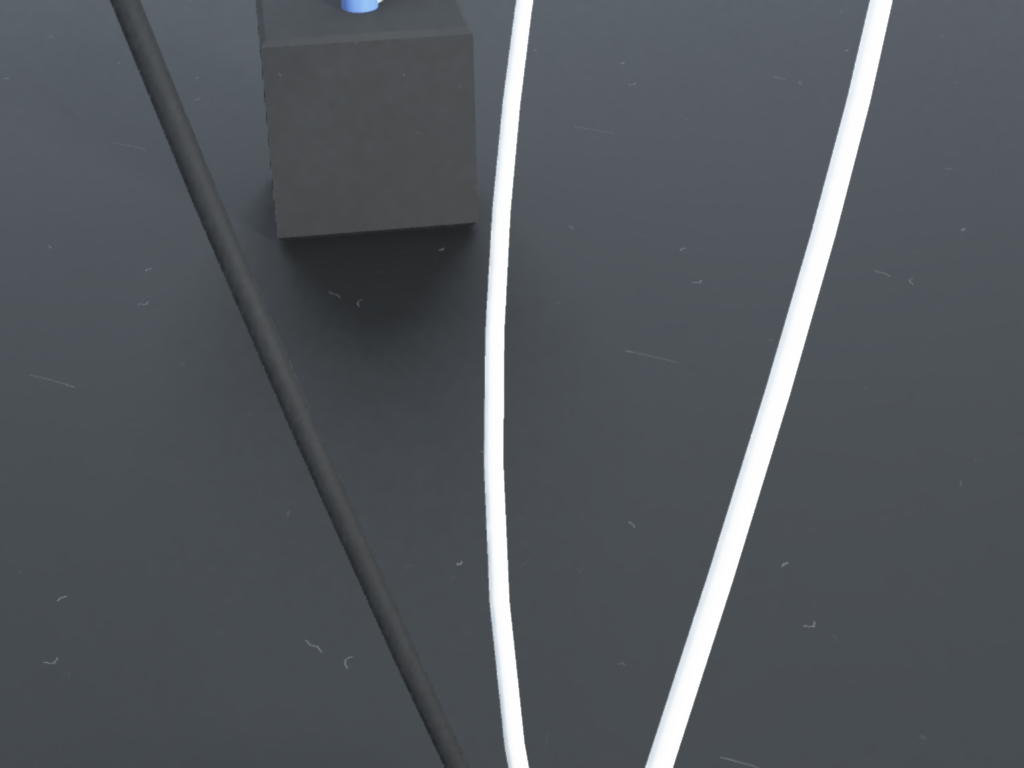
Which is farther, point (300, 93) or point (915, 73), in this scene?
point (915, 73)

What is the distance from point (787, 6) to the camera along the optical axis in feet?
2.672

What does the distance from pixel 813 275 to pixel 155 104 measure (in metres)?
0.141

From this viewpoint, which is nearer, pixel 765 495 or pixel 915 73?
pixel 765 495

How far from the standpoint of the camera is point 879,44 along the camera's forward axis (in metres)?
0.336

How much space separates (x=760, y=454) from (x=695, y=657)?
0.119 ft

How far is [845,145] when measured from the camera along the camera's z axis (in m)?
0.322

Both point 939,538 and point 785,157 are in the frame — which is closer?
point 939,538

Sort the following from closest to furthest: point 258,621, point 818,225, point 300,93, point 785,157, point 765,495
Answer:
point 818,225, point 258,621, point 765,495, point 300,93, point 785,157

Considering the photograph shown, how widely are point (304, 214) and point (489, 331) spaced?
0.311 meters

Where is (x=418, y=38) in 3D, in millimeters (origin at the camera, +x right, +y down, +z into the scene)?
(-31, -113, 577)

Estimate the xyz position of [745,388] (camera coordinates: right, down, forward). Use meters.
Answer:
(0.069, 0.001, 0.518)

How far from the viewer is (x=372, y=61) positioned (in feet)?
1.897

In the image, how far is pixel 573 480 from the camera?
47.7 centimetres

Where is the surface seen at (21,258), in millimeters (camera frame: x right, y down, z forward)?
(-167, -43, 598)

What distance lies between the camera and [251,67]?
0.755 metres

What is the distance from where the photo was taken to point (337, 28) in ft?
1.901

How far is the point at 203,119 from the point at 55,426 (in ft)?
0.762

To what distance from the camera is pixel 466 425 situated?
502 mm

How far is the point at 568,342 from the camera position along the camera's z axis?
0.543 m

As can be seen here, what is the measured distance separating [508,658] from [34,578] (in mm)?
198

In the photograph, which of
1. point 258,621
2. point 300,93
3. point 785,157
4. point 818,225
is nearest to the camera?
point 818,225

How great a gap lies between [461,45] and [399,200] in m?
0.059
